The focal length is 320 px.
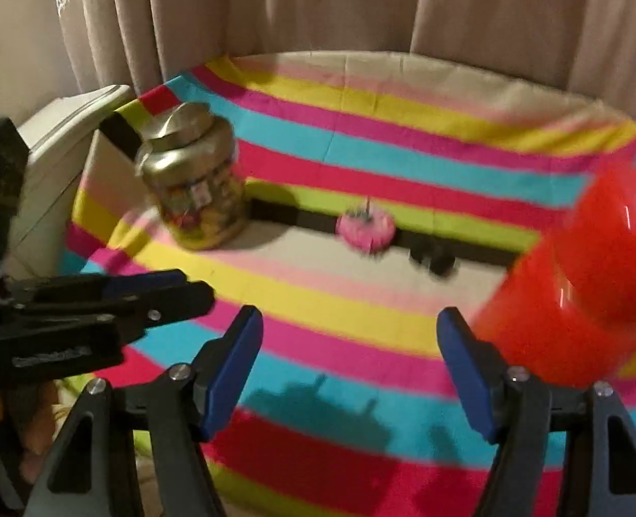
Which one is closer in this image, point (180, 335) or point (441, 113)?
point (180, 335)

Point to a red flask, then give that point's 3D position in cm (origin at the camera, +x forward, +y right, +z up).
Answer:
(596, 276), at (11.6, 14.2, -1.4)

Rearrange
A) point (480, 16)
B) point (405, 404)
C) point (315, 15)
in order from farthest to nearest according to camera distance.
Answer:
point (315, 15) > point (480, 16) > point (405, 404)

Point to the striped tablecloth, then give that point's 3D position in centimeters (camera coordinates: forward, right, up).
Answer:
[346, 317], at (33.5, 3.0, -6.4)

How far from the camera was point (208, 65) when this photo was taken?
53.0cm

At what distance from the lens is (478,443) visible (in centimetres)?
22.7

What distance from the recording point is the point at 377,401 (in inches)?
10.68

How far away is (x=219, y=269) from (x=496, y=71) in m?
0.53

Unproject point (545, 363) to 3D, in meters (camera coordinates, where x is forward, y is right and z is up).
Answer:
(0.153, 0.140, -0.070)

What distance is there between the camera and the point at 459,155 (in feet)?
1.58

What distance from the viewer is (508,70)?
38.5cm

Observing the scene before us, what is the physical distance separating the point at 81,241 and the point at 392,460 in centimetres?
49.1

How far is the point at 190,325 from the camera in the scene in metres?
0.34

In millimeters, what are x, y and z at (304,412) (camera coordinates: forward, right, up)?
(273, -15, -145)

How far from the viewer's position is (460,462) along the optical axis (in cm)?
22.0

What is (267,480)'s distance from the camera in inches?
9.17

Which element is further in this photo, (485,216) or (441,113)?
(441,113)

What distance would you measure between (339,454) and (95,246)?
1.436 feet

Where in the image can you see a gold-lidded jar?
(193, 179)

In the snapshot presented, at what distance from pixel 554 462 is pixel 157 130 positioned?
1.811 ft
